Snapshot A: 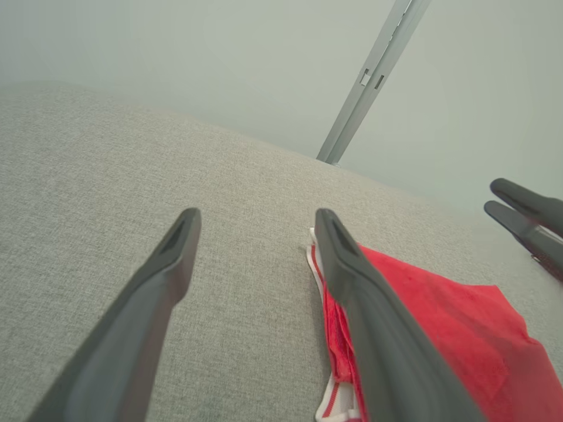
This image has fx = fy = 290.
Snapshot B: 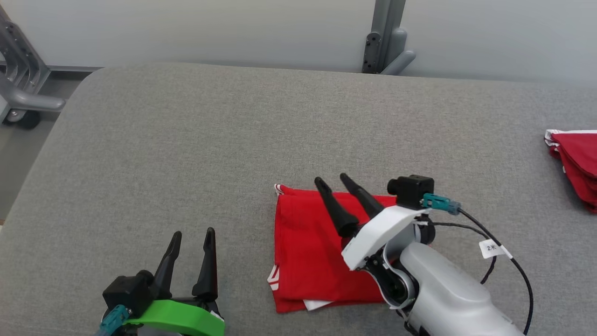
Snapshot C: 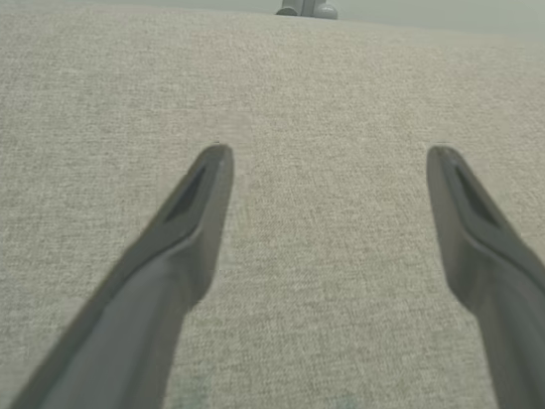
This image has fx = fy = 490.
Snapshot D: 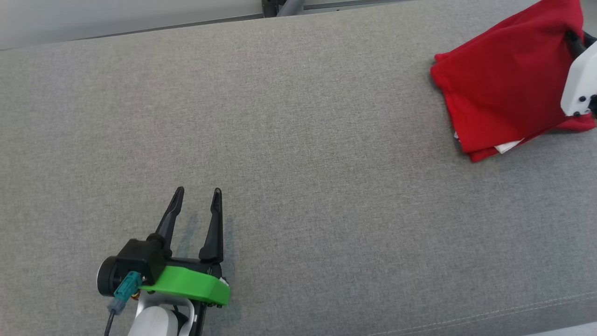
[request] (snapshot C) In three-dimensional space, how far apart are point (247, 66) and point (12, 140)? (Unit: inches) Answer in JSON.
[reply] {"estimate_in": 5.3}
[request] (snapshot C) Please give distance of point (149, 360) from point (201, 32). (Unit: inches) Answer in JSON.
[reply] {"estimate_in": 11.4}
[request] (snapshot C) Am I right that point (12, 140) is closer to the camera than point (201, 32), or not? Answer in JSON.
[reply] {"estimate": true}
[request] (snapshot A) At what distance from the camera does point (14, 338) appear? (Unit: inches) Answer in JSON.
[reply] {"estimate_in": 5.5}
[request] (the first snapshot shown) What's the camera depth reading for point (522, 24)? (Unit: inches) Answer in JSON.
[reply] {"estimate_in": 26.6}
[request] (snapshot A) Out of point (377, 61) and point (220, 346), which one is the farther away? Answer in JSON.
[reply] {"estimate": "point (377, 61)"}
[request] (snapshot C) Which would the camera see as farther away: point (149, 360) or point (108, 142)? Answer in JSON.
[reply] {"estimate": "point (108, 142)"}
